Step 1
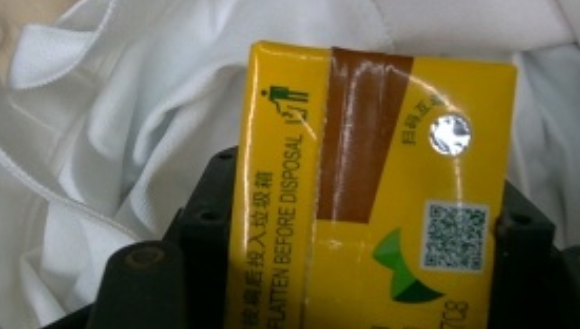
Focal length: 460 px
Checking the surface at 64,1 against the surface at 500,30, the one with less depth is the surface at 500,30.
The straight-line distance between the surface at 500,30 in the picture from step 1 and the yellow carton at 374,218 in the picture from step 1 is 12 cm.
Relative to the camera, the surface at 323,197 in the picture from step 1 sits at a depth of 7 cm.
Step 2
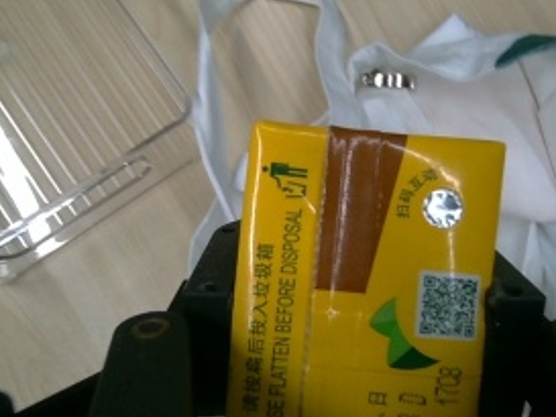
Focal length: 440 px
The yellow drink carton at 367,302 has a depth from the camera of 7 cm.
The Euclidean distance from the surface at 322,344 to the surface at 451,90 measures 24 cm.
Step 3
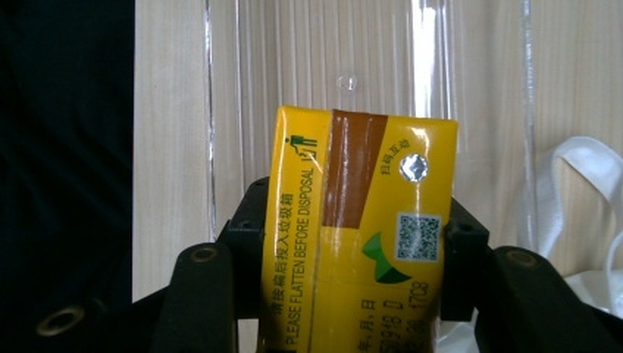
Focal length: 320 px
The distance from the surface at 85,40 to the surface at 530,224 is 39 cm.
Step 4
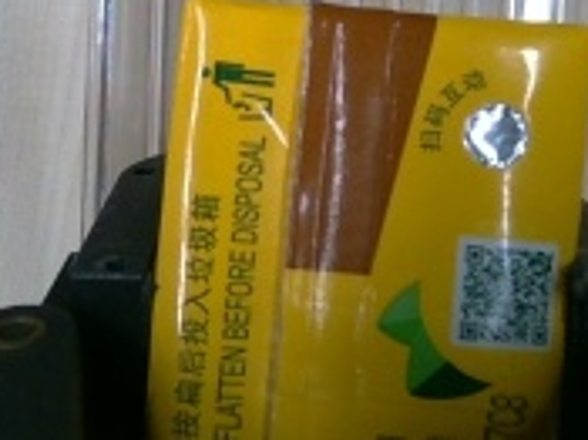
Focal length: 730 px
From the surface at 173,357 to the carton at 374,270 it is 2 cm.
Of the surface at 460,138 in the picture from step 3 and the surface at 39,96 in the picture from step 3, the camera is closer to the surface at 460,138 in the picture from step 3.
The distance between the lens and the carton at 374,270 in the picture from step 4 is 7 cm.
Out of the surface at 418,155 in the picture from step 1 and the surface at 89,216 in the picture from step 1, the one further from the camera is the surface at 89,216 in the picture from step 1.
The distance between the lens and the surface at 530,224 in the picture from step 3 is 23 cm.
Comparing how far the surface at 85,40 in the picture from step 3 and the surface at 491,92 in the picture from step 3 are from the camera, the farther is the surface at 85,40 in the picture from step 3.
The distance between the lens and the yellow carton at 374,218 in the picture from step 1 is 7 cm.
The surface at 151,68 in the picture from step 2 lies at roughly 29 cm from the camera.
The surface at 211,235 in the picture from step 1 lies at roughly 8 cm from the camera.
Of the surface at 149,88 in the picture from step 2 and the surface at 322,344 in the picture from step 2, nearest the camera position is the surface at 322,344 in the picture from step 2.
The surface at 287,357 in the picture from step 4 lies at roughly 7 cm from the camera.
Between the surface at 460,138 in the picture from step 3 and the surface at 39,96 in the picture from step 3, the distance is 34 cm.
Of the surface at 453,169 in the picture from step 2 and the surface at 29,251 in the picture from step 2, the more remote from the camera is the surface at 29,251 in the picture from step 2.
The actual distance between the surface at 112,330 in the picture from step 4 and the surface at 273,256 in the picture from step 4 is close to 2 cm.
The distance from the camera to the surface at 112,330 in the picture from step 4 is 8 cm.
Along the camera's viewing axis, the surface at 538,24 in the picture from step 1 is 16 cm out.
